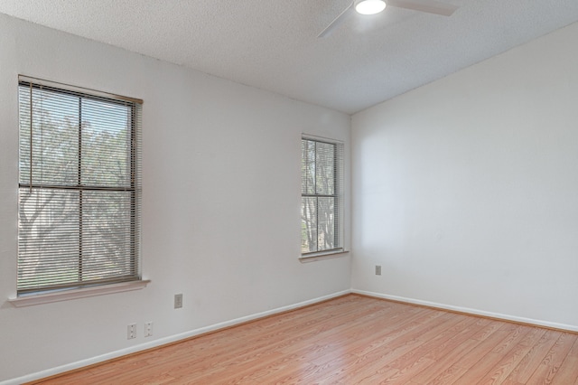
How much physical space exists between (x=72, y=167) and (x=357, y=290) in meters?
3.90

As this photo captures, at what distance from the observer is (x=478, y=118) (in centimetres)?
439

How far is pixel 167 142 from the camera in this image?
3402mm

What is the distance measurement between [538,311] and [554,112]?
2010 mm

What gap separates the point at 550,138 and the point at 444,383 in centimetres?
273

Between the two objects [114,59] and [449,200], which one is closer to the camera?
[114,59]

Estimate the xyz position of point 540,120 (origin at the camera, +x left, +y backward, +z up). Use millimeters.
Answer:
(-2576, -3988, 735)

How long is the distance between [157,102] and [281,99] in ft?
5.17

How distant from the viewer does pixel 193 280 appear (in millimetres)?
3570

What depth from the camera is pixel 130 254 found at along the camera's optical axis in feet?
10.5

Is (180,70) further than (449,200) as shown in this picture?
No

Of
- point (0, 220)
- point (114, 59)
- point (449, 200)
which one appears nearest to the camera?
point (0, 220)

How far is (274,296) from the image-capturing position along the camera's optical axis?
4.34 m

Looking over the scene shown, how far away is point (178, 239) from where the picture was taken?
11.3 ft

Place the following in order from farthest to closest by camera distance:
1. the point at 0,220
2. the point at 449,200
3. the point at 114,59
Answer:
1. the point at 449,200
2. the point at 114,59
3. the point at 0,220

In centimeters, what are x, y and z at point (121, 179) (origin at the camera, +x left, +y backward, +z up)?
(135, -314, 11)

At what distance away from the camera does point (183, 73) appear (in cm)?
355

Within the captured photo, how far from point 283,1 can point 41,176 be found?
6.95 feet

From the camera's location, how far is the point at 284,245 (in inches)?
177

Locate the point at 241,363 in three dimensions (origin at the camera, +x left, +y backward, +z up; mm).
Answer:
(364, -2992, -1315)

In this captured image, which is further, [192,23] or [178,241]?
[178,241]

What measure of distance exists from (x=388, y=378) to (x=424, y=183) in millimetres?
2671

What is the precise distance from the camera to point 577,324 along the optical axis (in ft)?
12.2
